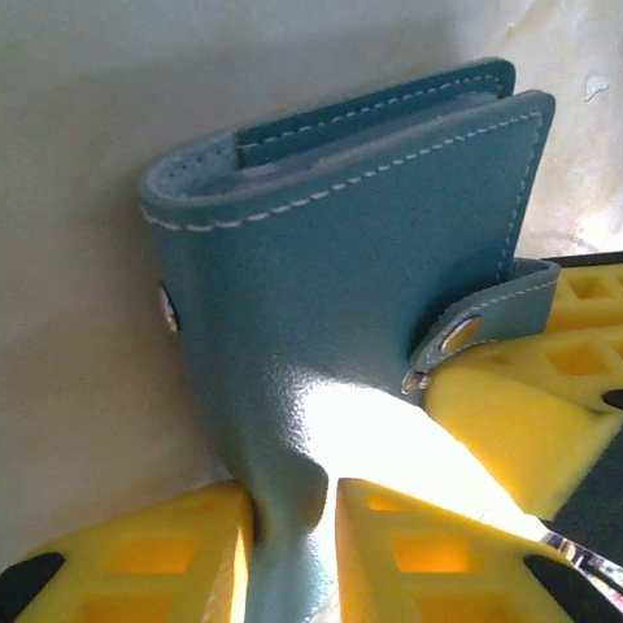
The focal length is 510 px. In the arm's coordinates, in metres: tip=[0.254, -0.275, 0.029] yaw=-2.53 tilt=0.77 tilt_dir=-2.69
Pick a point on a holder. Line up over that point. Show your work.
Holder: pixel (336, 247)
Spot straight below the gripper: (293, 502)
Error right in the image ≈ 0.006 m
Error up in the image ≈ 0.050 m
Image right, in the arm's axes = (cos(yaw), sin(yaw)) = (cos(-2.53), sin(-2.53)) = (-0.819, -0.574)
Image up, in the arm's axes = (-sin(yaw), cos(yaw)) = (0.574, -0.819)
Move = error right · image right + error up · image up = 0.006 · (-0.819, -0.574) + 0.050 · (0.574, -0.819) = (0.024, -0.044) m
New position = tip + move = (0.254, -0.275) + (0.024, -0.044) = (0.278, -0.319) m
Length of the move = √(0.024² + (-0.044)²) = 0.050 m
Lined up already (within 0.02 m)? 0.050 ≥ 0.02, so no
